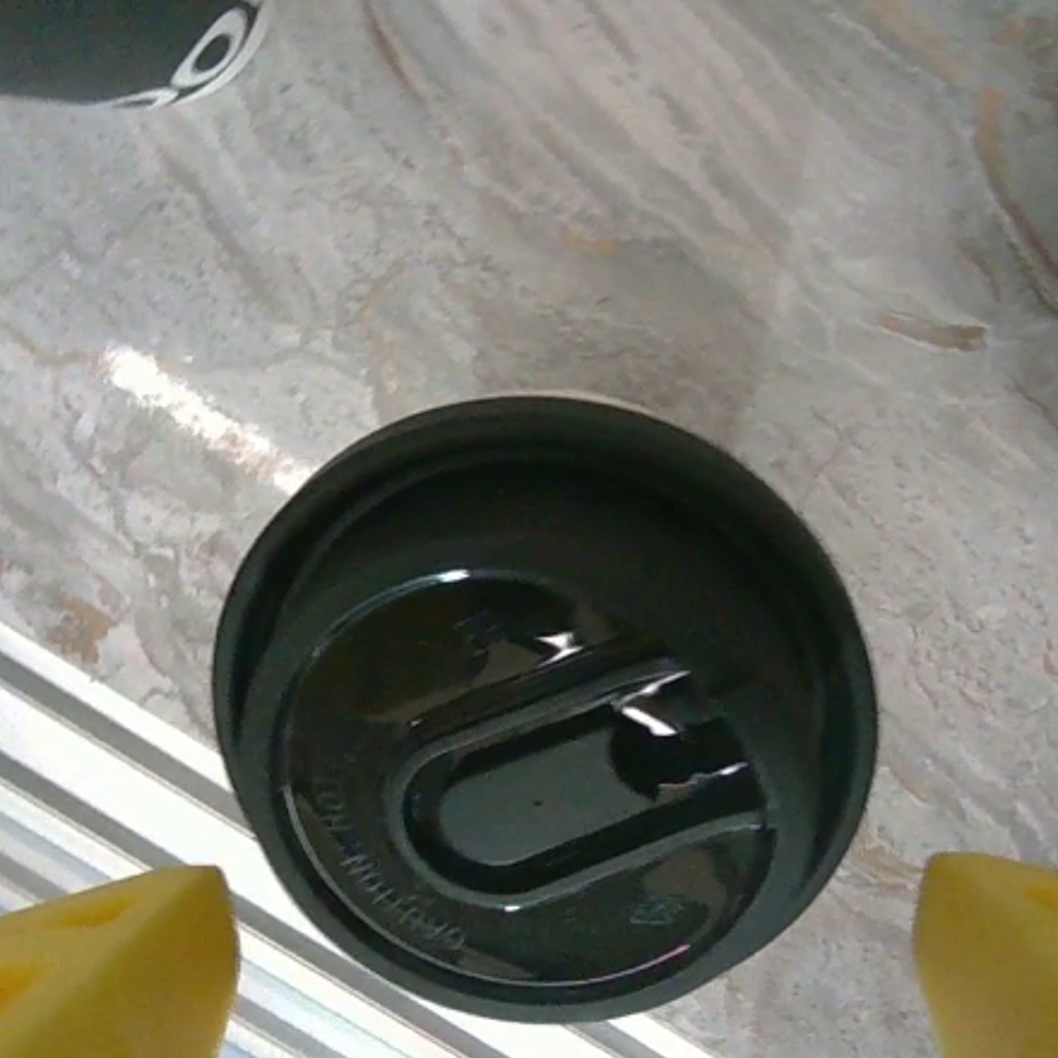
estimated width of the black lid (inches): 3.2
